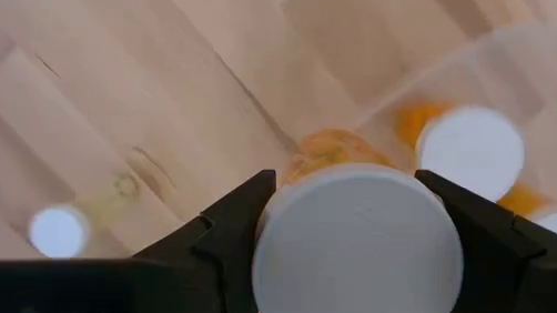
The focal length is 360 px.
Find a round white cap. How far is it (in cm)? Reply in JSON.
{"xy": [358, 259], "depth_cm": 7.2}
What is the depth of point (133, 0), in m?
0.213
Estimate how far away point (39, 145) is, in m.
0.229
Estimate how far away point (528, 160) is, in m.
0.230
